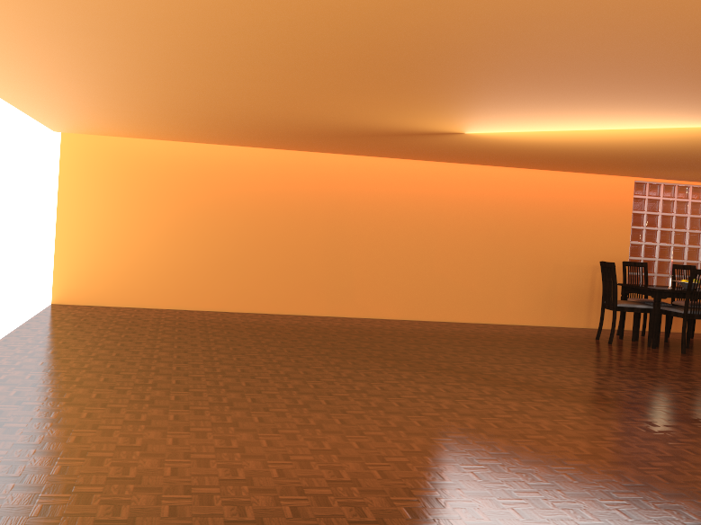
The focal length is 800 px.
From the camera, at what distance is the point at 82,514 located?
2616 millimetres

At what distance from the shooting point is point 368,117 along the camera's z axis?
5.18 meters

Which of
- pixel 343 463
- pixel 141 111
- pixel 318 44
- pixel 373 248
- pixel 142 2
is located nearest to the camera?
pixel 142 2

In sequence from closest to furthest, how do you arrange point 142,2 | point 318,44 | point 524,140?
1. point 142,2
2. point 318,44
3. point 524,140

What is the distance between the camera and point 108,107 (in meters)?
5.44

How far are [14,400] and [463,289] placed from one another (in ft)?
18.8

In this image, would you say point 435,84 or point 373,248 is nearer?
point 435,84

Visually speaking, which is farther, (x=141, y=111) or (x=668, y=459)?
(x=141, y=111)

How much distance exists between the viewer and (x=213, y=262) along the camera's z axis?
832cm

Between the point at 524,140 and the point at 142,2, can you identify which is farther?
the point at 524,140

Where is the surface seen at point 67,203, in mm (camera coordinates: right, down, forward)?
(-2879, -600, 7984)

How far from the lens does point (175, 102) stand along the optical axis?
5.02 metres

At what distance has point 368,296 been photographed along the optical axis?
8693 millimetres

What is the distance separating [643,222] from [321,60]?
6.85 metres

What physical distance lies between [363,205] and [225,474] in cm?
570

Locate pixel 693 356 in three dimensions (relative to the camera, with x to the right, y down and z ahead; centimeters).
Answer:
(314, 86, 753)

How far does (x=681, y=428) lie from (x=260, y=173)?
16.7 ft

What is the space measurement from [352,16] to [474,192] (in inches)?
250

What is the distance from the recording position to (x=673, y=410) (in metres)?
5.03

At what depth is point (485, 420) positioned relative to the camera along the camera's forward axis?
4390mm

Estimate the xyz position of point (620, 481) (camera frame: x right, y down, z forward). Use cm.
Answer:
(114, 93, 347)

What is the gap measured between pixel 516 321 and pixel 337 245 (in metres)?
2.21

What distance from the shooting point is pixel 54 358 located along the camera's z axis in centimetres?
521
